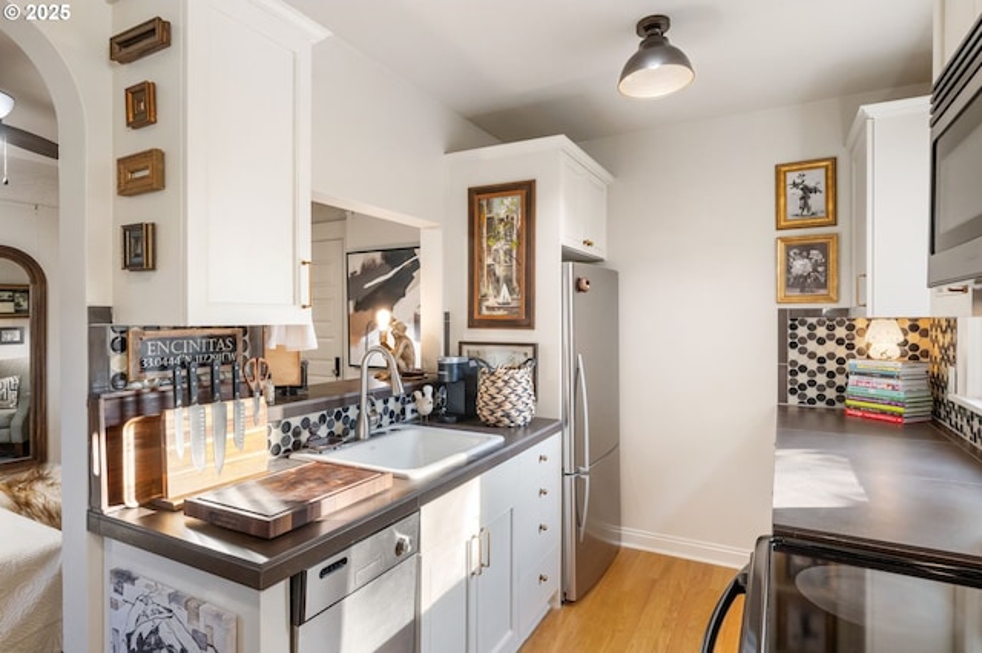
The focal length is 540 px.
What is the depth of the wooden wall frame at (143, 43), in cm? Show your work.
Endpoints: (109, 53), (170, 28)
True span ≈ 16.9 cm
Span in the image = √((170 − 109)² + (53 − 28)²) = 66 px
Distance from the camera = focal length × true span ÷ span in the image = 540 × 16.9 ÷ 66 = 138.3 cm
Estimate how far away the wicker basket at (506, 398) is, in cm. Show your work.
Endpoints: (506, 366), (506, 427)
True span ≈ 27.8 cm
Span in the image = 427 − 366 = 61 px
Distance from the camera = focal length × true span ÷ span in the image = 540 × 27.8 ÷ 61 = 246.1 cm
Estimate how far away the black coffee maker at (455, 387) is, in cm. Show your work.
Endpoints: (458, 356), (458, 419)
True span ≈ 31.3 cm
Span in the image = 419 − 356 = 63 px
Distance from the camera = focal length × true span ÷ span in the image = 540 × 31.3 ÷ 63 = 268.3 cm
